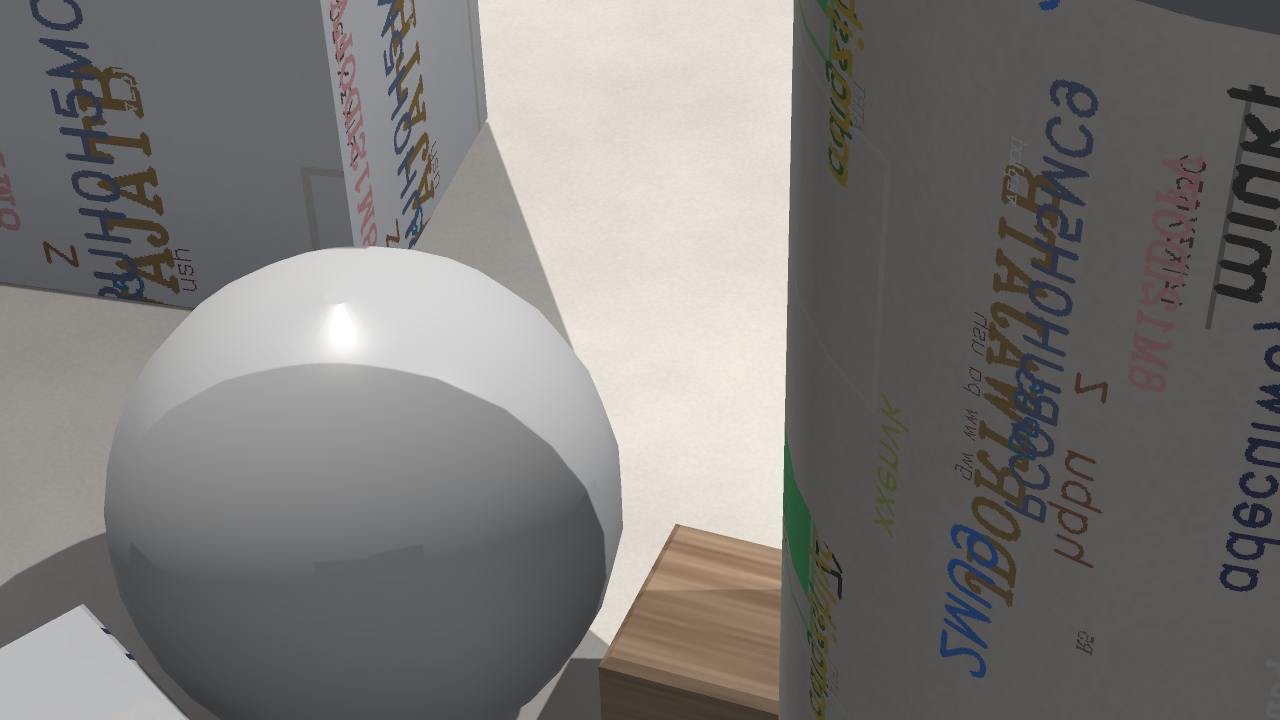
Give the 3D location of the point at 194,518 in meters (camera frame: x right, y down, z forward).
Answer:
(-0.052, 0.018, 0.242)

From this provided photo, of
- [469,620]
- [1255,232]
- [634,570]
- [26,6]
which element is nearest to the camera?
[1255,232]

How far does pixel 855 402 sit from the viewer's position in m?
0.164

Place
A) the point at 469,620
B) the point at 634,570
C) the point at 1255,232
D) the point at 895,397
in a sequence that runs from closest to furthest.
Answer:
the point at 1255,232
the point at 895,397
the point at 469,620
the point at 634,570

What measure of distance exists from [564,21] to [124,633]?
0.186 metres

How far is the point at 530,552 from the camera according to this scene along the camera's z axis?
24.7cm

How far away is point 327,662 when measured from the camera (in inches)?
9.55

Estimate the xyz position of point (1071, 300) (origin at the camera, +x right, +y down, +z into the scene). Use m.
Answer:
(0.029, -0.004, 0.138)

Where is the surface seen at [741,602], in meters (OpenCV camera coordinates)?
(0.013, 0.031, 0.263)

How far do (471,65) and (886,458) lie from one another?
0.244 m

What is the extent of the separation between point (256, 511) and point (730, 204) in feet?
0.532

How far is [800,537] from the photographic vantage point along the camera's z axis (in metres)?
0.186

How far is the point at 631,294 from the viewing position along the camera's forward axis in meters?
0.361

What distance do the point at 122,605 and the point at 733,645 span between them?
99 millimetres

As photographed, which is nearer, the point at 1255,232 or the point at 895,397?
the point at 1255,232

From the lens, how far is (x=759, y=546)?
0.271m

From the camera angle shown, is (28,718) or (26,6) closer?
(28,718)

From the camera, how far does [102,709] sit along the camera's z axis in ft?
0.821

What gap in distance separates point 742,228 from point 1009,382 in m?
0.232

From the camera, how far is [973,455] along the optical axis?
15.2 cm

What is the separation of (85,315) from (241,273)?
0.031 m

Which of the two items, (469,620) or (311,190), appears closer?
(469,620)

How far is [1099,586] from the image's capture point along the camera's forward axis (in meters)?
0.150
